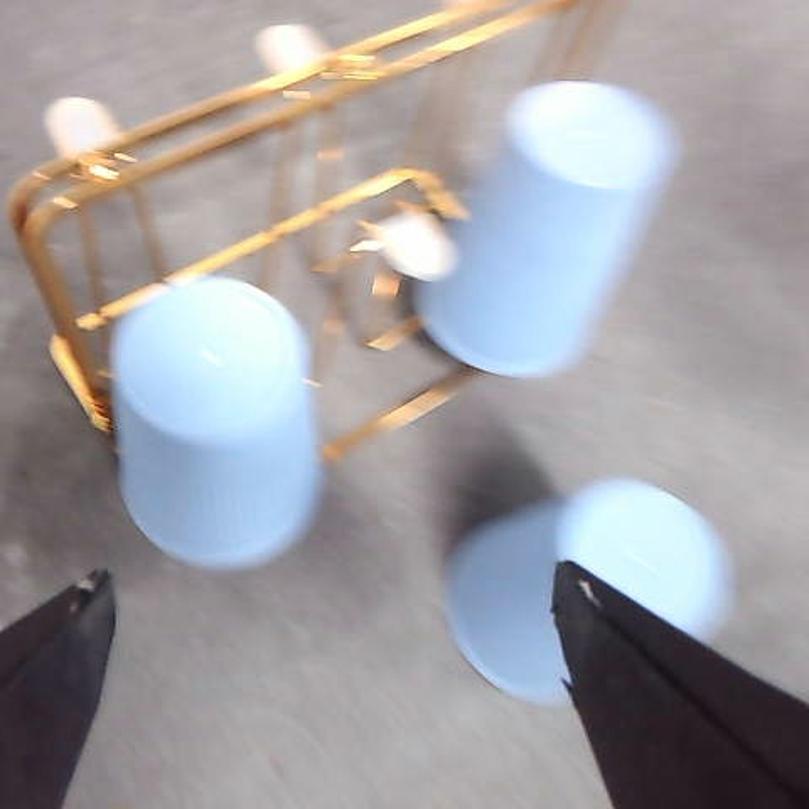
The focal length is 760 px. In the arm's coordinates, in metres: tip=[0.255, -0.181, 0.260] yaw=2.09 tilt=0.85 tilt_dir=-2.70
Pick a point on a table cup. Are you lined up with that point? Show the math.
Table cup: pixel (648, 548)
Spot straight below the gripper: (292, 730)
Error right in the picture ≈ 0.108 m
Error up in the picture ≈ 0.043 m
Picture right, in the arm's axes = (cos(yaw), sin(yaw)) = (cos(2.09), sin(2.09)) = (-0.496, 0.868)
Picture up, in the arm's axes = (-sin(yaw), cos(yaw)) = (-0.868, -0.496)
Move = error right * picture right + error up * picture up = 0.108 * (-0.496, 0.868) + 0.043 * (-0.868, -0.496) = (-0.091, 0.072) m
New position = tip + move = (0.255, -0.181) + (-0.091, 0.072) = (0.164, -0.109) m
Length of the move = sqrt((-0.091)^2 + 0.072^2) = 0.116 m
Lined up (within 0.02 m)? 0.116 >= 0.02, so no
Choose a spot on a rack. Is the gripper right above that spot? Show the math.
Rack: pixel (29, 209)
Spot straight below the gripper: (292, 730)
Error right in the picture ≈ -0.087 m
Error up in the picture ≈ 0.126 m
Picture right, in the arm's axes = (cos(yaw), sin(yaw)) = (cos(2.09), sin(2.09)) = (-0.496, 0.868)
Picture up, in the arm's axes = (-sin(yaw), cos(yaw)) = (-0.868, -0.496)
Move = error right * picture right + error up * picture up = -0.087 * (-0.496, 0.868) + 0.126 * (-0.868, -0.496) = (-0.066, -0.138) m
New position = tip + move = (0.255, -0.181) + (-0.066, -0.138) = (0.189, -0.319) m
Length of the move = sqrt((-0.066)^2 + (-0.138)^2) = 0.153 m
Lined up (within 0.02 m)? 0.153 >= 0.02, so no
